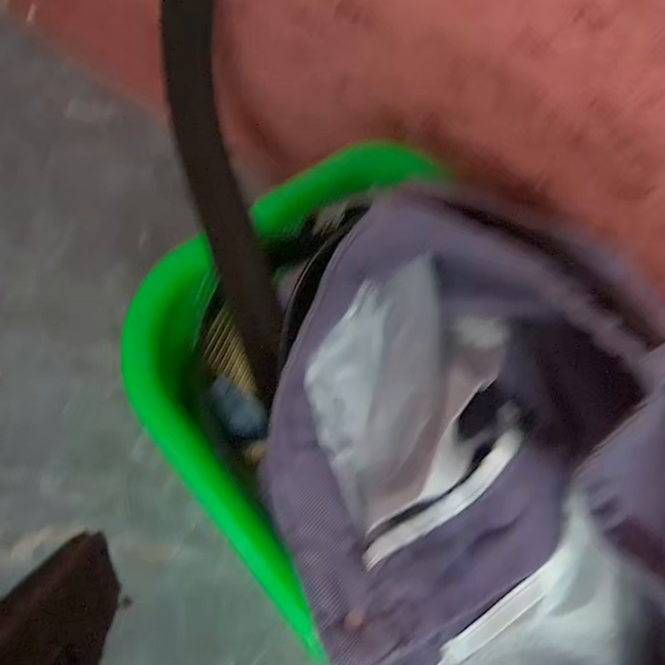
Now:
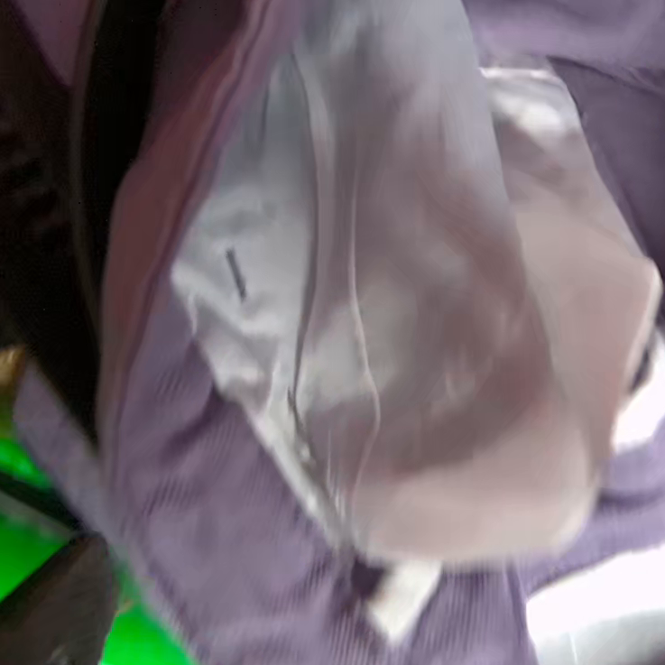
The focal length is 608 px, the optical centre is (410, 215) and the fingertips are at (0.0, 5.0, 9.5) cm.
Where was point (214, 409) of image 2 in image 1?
[314, 443]
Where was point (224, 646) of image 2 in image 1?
[298, 537]
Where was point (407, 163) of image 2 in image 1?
[399, 355]
